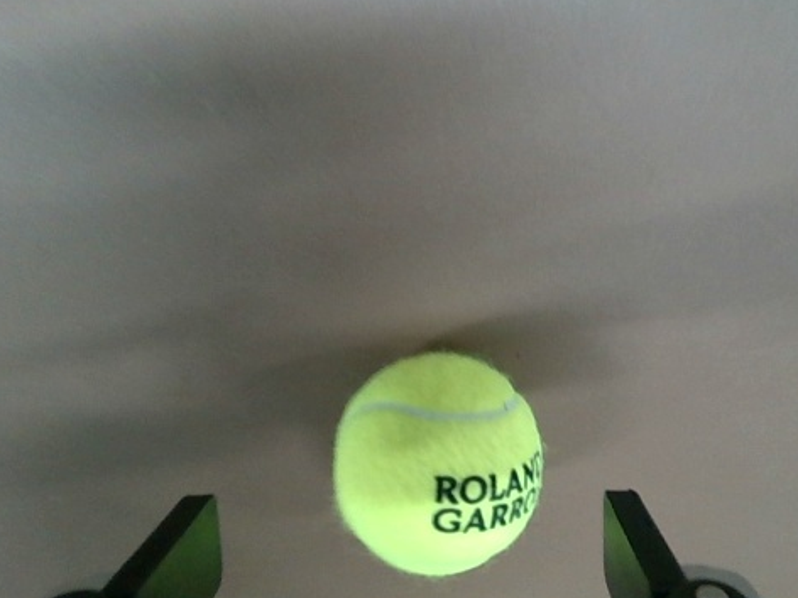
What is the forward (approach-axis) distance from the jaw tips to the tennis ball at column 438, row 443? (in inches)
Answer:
0.8 in
